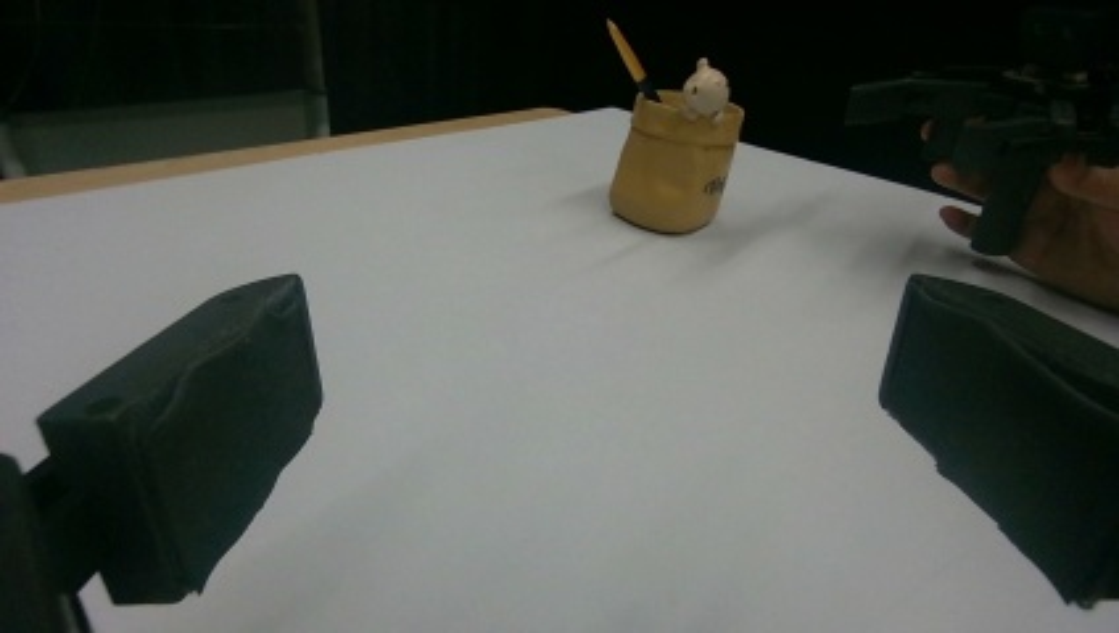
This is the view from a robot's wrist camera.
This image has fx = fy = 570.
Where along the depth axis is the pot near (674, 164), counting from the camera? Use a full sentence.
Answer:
Measured from the camera, the pot near (674, 164) is 360 millimeters away.
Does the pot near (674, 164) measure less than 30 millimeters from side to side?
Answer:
No
